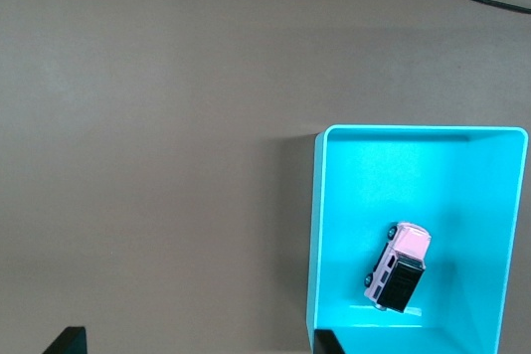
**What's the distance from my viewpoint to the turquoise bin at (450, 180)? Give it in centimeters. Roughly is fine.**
53 cm

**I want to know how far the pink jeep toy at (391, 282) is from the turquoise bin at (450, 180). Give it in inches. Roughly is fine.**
7 in

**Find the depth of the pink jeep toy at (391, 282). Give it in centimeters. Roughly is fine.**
50 cm

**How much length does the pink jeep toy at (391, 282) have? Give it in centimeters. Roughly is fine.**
12 cm

